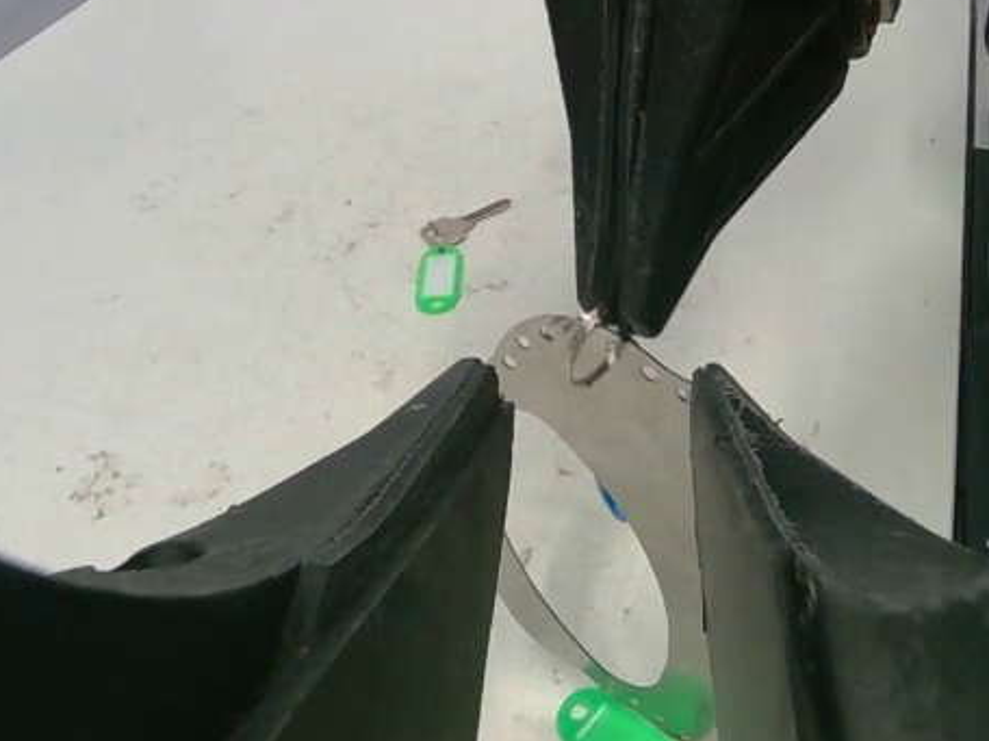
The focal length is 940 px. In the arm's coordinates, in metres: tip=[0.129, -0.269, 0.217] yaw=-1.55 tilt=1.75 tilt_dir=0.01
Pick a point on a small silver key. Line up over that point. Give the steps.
Small silver key: pixel (447, 228)
Going straight down, the gripper lands: below the picture
Error right in the picture ~ -0.108 m
Error up in the picture ~ 0.303 m
Picture right, in the arm's axes = (cos(yaw), sin(yaw)) = (cos(-1.55), sin(-1.55)) = (0.021, -1.000)
Picture up, in the arm's axes = (-sin(yaw), cos(yaw)) = (1.000, 0.021)
Move = error right * picture right + error up * picture up = -0.108 * (0.021, -1.000) + 0.303 * (1.000, 0.021) = (0.301, 0.114) m
Goal = tip + move = (0.129, -0.269) + (0.301, 0.114) = (0.430, -0.155) m
Length of the move = sqrt(0.301**2 + 0.114**2) = 0.322 m
Lined up to begin with (within 0.02 m)? 0.322 >= 0.02, so no
